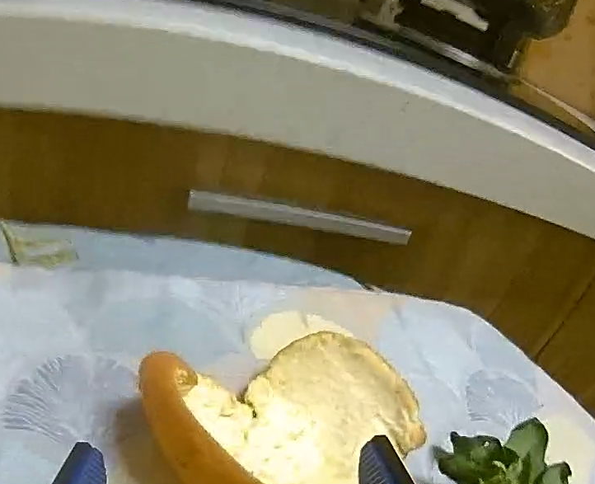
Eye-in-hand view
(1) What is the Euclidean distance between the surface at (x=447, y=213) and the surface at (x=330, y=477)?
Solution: Roughly 8.6 in in a straight line.
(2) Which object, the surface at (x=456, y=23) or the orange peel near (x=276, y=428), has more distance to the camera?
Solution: That would be the surface at (x=456, y=23).
